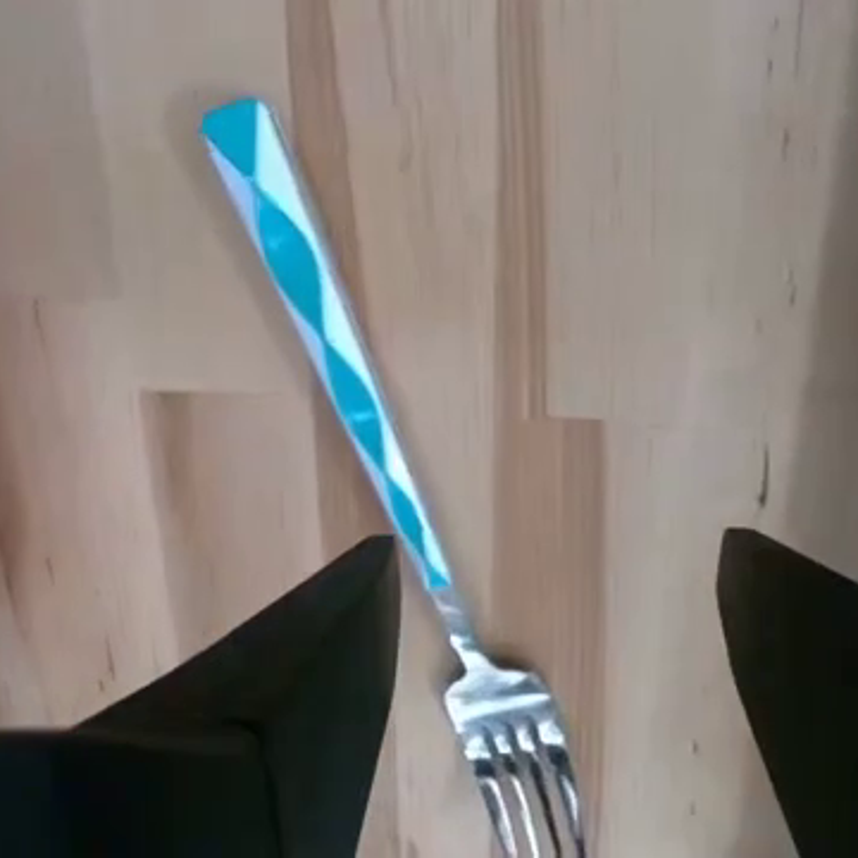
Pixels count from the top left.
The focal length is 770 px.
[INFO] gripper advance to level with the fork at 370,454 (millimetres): 72
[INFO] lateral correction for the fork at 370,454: left
